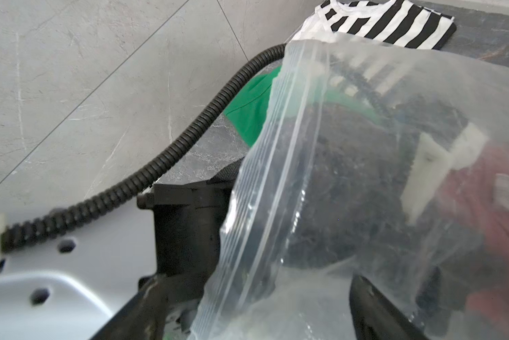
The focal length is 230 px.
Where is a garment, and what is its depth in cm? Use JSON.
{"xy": [400, 23], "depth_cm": 40.5}
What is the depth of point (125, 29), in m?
0.397
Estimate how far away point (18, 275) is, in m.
0.088
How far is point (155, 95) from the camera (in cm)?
48.3
